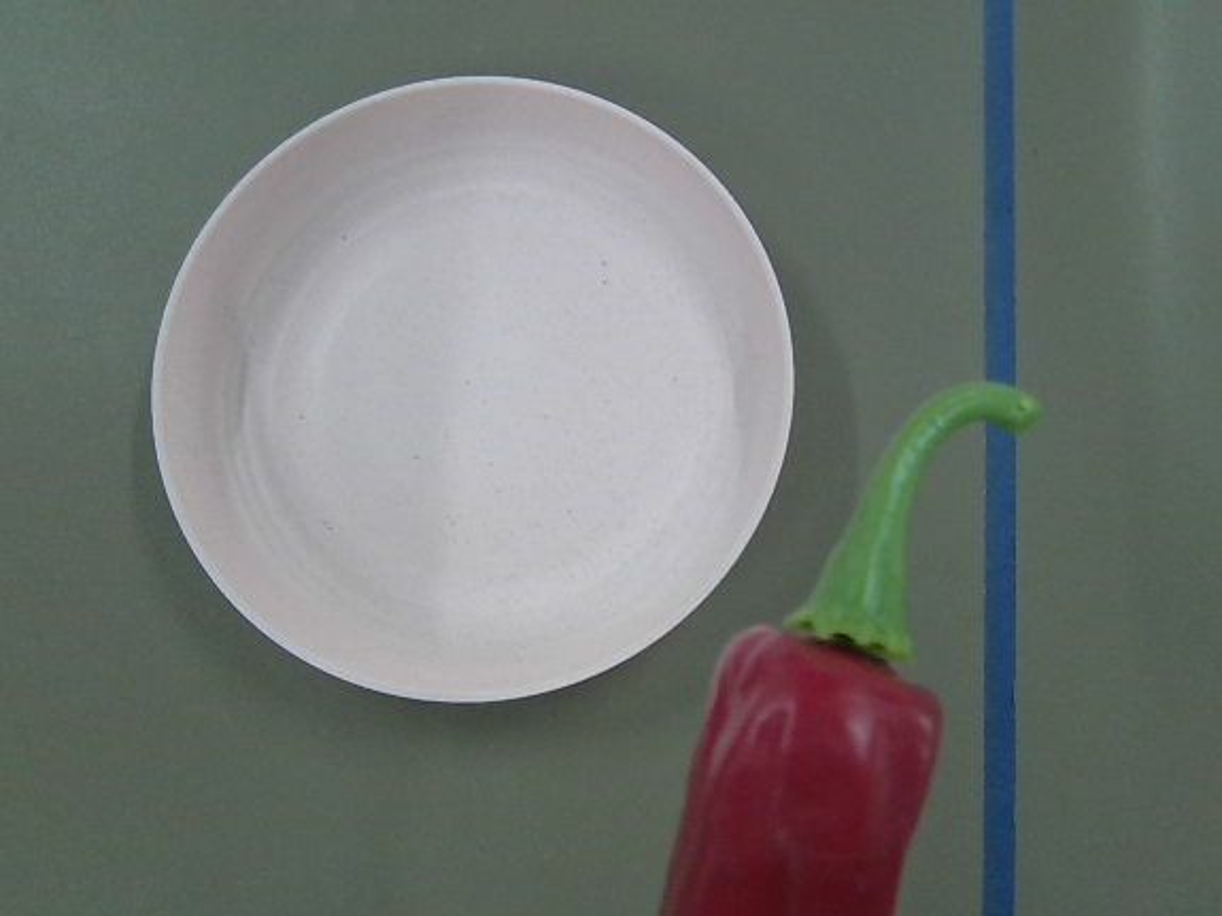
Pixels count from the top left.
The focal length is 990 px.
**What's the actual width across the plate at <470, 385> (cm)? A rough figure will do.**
Around 20 cm across.

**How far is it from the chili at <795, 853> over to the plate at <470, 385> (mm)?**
approx 244 mm

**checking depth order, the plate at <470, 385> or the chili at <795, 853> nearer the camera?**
The nearer one is the chili.

